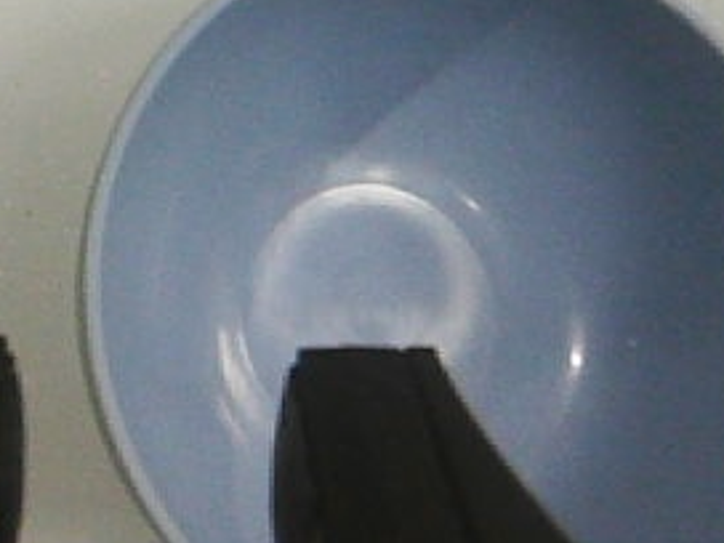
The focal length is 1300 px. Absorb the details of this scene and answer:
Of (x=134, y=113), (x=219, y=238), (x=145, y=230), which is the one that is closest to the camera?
(x=134, y=113)

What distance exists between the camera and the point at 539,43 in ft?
0.839

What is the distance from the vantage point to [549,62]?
0.848ft

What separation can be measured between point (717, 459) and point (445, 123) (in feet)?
0.267

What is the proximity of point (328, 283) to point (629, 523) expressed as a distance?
0.075 m

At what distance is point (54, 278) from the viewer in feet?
0.917

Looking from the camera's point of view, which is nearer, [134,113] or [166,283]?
[134,113]

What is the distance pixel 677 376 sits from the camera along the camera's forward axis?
263 mm

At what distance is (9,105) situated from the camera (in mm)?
280

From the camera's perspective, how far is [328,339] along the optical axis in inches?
11.07

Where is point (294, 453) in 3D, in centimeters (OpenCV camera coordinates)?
(-0.5, 1.4, 10.4)

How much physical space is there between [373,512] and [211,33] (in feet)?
0.446

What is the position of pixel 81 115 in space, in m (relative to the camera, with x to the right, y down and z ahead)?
(-0.062, -0.034, 0.283)

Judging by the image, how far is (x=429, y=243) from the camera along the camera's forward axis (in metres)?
0.287

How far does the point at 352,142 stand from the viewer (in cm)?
28.0

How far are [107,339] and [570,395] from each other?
0.111 metres

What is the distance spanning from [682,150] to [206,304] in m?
0.096

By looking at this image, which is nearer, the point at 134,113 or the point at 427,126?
the point at 134,113

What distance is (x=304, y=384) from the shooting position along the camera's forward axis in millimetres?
108

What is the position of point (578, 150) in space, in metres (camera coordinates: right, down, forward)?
(0.043, -0.024, 0.269)

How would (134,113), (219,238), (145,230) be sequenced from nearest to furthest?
(134,113)
(145,230)
(219,238)

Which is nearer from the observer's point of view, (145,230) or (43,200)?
(145,230)
